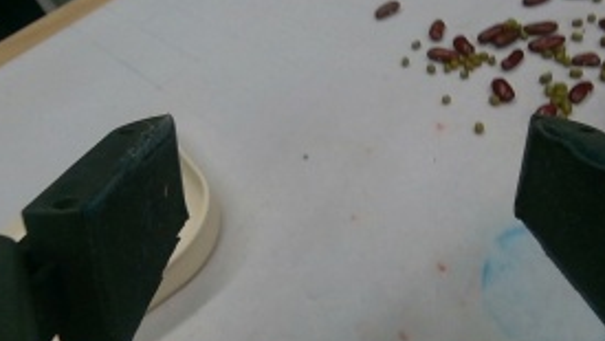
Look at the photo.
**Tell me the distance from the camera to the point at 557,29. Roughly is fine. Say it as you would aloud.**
Twenty-four centimetres.

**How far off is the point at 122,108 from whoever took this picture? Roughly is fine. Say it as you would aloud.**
Twenty-nine centimetres.

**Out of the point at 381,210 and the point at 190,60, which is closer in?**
The point at 381,210.

